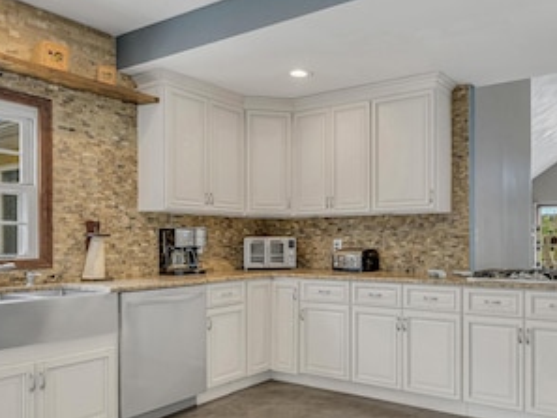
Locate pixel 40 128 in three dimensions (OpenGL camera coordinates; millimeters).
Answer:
(-1462, 491, -3626)

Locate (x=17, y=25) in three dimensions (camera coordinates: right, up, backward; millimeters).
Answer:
(-1546, 1107, -3578)

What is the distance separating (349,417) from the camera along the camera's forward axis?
3.25 metres

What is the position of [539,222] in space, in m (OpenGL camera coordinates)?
(5.79, -0.29, -10.57)

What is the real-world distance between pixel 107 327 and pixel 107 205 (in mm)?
1081

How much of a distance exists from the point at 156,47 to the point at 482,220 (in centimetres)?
273

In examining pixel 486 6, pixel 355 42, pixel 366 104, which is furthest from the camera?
pixel 366 104

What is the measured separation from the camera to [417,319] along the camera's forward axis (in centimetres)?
336

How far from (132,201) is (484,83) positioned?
284 centimetres

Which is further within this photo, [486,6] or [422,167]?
[422,167]

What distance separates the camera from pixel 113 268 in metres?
3.92

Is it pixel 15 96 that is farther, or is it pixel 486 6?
pixel 15 96

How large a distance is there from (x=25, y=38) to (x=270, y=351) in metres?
2.70

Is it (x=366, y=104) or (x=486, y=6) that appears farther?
(x=366, y=104)

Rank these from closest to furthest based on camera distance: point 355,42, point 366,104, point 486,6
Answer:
point 486,6
point 355,42
point 366,104

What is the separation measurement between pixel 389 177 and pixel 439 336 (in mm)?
1321

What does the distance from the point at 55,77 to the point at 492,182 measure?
10.9 ft

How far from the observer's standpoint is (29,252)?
357 centimetres

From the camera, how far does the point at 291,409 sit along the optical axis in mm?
3455

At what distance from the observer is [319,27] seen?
3.04 meters

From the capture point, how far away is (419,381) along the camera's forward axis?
3.32m

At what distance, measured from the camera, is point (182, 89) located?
4.10 metres

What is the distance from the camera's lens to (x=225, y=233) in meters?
4.72
